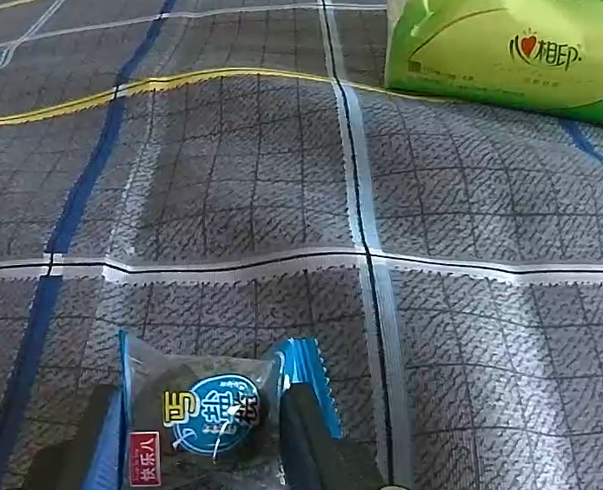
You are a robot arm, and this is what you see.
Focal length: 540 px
Estimate how far from the lens the surface at (79, 109) is. No need to be exact.
Answer:
Looking through the camera, the surface at (79, 109) is about 238 mm away.
Tell me how far into the scene the surface at (188, 89) sits, measured from the camera. No need to be exact.
Answer:
The distance between the lens and the surface at (188, 89) is 230 mm.
Give the depth of the surface at (105, 130) relative to the camera. No need to be exact.
Answer:
The z-distance from the camera to the surface at (105, 130) is 221 mm.
I need to know which is nearer the camera, the surface at (414, 258) or the surface at (401, 446).
Answer:
Of the surface at (414, 258) and the surface at (401, 446), the lower depth value goes to the surface at (401, 446).
From this vantage point, how far off is the surface at (350, 50)? No need to be exact.
Answer:
Measured from the camera, the surface at (350, 50) is 265 mm away.
Find the depth of the surface at (190, 473). No need to be exact.
Answer:
The distance from the camera to the surface at (190, 473) is 108 mm.
